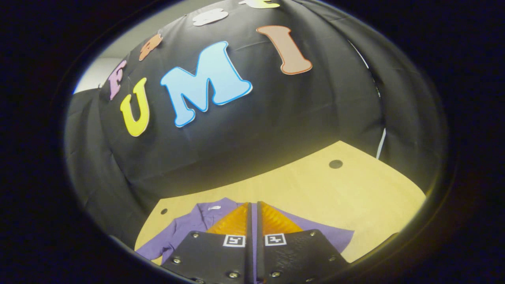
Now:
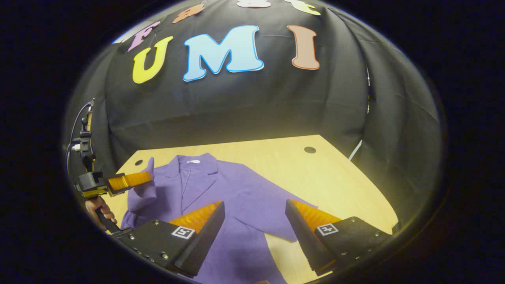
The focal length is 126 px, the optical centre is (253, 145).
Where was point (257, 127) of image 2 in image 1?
[273, 155]
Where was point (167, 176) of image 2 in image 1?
[192, 225]
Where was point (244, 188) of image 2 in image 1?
hidden
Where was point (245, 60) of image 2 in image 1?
[230, 86]
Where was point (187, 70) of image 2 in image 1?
[175, 114]
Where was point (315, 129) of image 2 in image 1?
[335, 135]
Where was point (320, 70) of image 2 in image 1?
[314, 68]
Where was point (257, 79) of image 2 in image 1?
[252, 104]
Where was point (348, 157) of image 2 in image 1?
[375, 155]
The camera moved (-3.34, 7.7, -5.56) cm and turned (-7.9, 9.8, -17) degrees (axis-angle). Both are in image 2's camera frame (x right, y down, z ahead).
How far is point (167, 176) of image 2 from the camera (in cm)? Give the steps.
Same point in image 1: (192, 225)
Lens distortion: too large to triangulate
Estimated depth ≈ 36.6 cm
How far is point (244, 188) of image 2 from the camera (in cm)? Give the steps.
Same point in image 1: hidden, so can't triangulate
Estimated depth ≈ 31.8 cm
